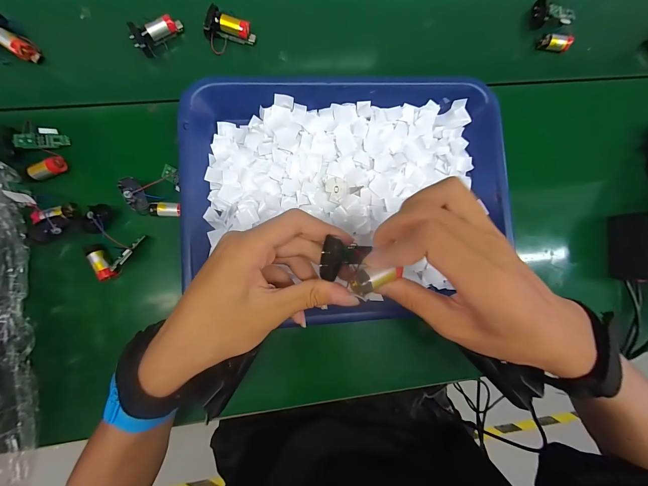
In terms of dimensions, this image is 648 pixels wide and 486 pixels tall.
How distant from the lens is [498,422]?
1124 millimetres

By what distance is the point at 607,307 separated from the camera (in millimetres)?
359

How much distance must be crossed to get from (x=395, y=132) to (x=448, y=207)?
0.177 m

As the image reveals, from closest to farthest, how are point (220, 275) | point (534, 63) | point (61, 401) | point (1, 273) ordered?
point (220, 275)
point (1, 273)
point (61, 401)
point (534, 63)

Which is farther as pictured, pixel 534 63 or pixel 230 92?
pixel 534 63

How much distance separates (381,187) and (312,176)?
0.075 metres

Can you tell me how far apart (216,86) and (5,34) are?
0.223m

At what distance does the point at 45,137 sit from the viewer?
11.32 inches

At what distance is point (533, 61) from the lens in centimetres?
40.7

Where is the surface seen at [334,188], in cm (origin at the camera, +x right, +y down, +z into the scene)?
(1.2, -5.9, 30.4)

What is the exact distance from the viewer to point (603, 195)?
43.8 centimetres

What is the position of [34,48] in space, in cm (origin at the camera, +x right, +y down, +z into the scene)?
(-30.1, -20.2, 29.5)

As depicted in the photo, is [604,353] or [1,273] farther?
[1,273]

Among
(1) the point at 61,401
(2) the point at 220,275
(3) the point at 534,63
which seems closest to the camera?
(2) the point at 220,275

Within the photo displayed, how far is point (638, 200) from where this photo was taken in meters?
0.384

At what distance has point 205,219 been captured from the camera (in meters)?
0.284

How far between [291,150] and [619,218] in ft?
1.299

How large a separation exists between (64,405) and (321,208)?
336mm

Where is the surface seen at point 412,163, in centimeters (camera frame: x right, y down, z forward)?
(9.9, -8.9, 31.8)

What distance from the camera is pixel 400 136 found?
320mm

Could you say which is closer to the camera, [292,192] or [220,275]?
[220,275]

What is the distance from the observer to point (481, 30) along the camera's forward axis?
0.439 meters

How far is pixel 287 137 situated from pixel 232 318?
20.7 centimetres
